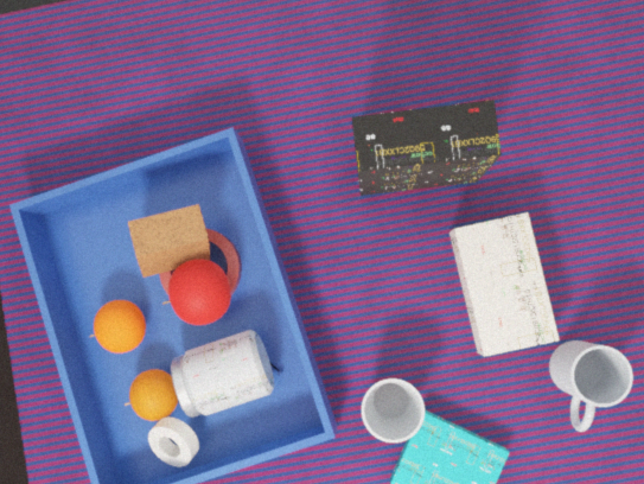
1. If I drew a straight line from the box located at x=426, y=147 to the jar located at x=222, y=374, how long would it be? Report lengths in mm. Answer in a sentence.
The direct distance between the box located at x=426, y=147 and the jar located at x=222, y=374 works out to 365 millimetres.
2. Say the depth of the jar located at x=222, y=374. Report lengths in mm. Answer in a sentence.
The camera is separated from the jar located at x=222, y=374 by 975 millimetres.
3. Depth-wise, the box located at x=426, y=147 or the point at x=637, y=53: which comes first? Answer in a sentence.
Measured from the camera, the closer of the box located at x=426, y=147 and the point at x=637, y=53 is the box located at x=426, y=147.
4. Could you estimate how far the point at x=90, y=193 is from the camera? Report lengths in mm. Answer in a sentence.
Seen from the camera, the point at x=90, y=193 lies at a depth of 1065 millimetres.
5. distance from the point at x=90, y=418 to the point at x=637, y=53? Report lengths in mm. Answer in a sentence.
The point at x=90, y=418 and the point at x=637, y=53 are 849 millimetres apart.
6. What distance is the point at x=90, y=418 from the camera at? Report lengths in mm. Answer in a sentence.
The point at x=90, y=418 appears at a camera distance of 1030 millimetres.
7. Say whether the point at x=37, y=331 is located less than 2000 millimetres from the camera that shot this.
Yes.
